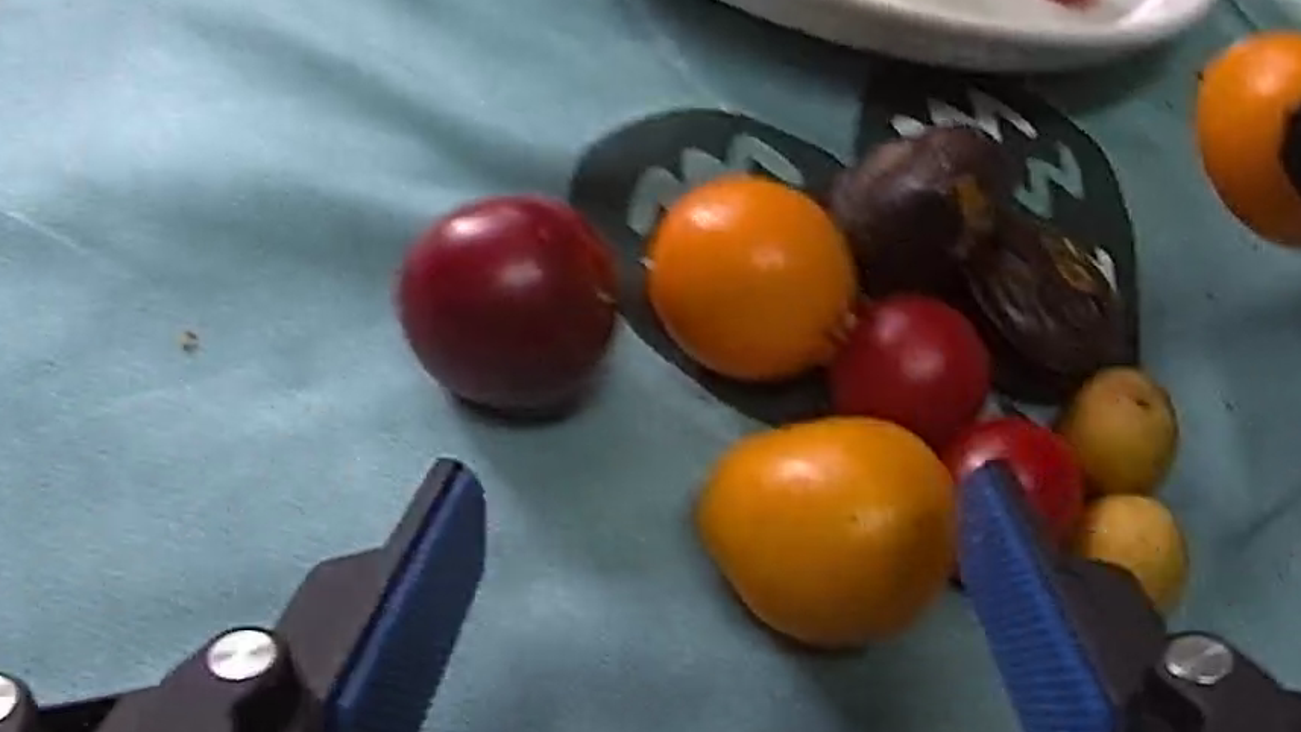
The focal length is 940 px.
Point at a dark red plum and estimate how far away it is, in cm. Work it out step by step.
Location: (507, 304)
Edge pixels: (396, 280), (615, 327)
Size in the image = √((615 - 396)² + (327 - 280)²) = 224 px
Real size ≈ 3.9 cm
Distance from the camera = focal length × real size / size in the image = 940 × 3.9 / 224 = 16.4 cm
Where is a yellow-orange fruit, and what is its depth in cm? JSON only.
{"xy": [826, 532], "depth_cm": 13.1}
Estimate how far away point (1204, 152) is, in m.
0.146
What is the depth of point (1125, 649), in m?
0.077
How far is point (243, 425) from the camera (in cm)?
15.3
